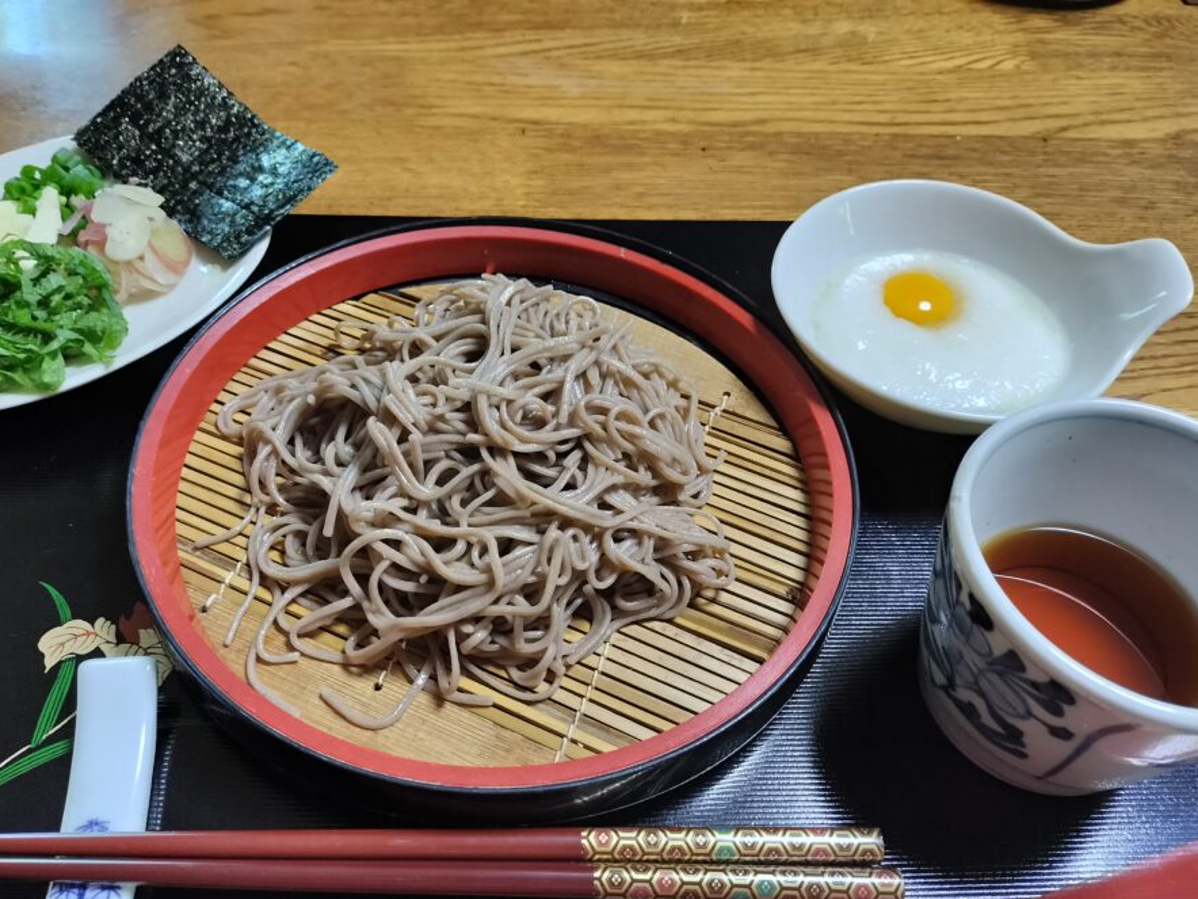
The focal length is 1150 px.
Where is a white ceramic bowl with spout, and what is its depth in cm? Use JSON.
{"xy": [1002, 243], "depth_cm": 35.8}
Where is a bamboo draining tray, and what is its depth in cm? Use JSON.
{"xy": [592, 686], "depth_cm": 28.6}
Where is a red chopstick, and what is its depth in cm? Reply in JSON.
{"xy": [464, 877], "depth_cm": 24.8}
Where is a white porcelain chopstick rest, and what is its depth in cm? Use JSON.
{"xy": [100, 808], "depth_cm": 25.8}
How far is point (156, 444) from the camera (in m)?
0.299
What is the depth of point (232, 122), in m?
0.379
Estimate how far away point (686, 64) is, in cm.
46.6
